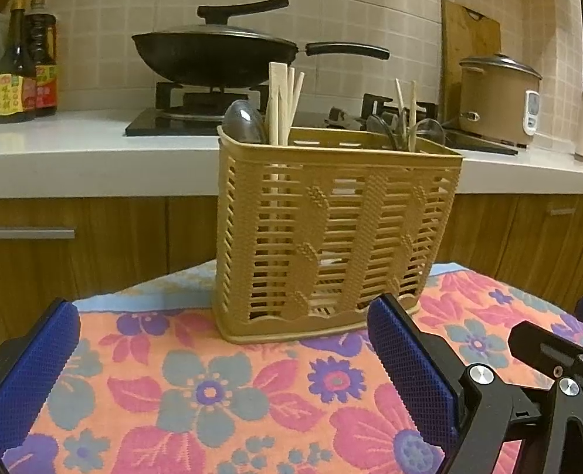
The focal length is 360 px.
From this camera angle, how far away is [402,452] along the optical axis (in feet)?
0.598

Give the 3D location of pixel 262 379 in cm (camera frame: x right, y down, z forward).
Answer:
(-1.6, 9.5, 22.7)

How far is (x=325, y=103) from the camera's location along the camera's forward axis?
3.226 feet

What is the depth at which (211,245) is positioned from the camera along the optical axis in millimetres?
414

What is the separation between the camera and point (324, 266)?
24.9 centimetres

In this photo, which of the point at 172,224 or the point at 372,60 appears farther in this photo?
the point at 372,60

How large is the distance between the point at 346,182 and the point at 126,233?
0.866ft

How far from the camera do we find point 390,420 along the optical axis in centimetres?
20.5

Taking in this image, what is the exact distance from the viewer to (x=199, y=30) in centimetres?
46.6

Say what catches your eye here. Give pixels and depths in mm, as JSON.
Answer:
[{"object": "gas hob", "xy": [200, 114], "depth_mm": 555}, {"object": "rice cooker", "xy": [497, 97], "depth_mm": 830}, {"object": "hob stand sauce bottles", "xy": [26, 63], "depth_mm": 507}, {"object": "white worktop", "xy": [37, 146], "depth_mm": 315}, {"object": "cutting board", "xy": [467, 31], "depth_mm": 1014}, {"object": "lidded black wok", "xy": [213, 48], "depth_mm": 491}]

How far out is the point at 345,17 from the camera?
89.5cm

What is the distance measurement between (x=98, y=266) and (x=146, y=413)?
249 millimetres

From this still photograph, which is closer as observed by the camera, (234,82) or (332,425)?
(332,425)

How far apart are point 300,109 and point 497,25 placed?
0.913 meters

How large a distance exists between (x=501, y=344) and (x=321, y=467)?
0.205m

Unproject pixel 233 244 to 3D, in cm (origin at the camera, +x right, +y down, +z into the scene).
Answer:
(-3.7, 0.5, 22.7)

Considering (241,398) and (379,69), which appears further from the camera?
(379,69)

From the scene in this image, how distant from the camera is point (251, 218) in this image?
21.8cm
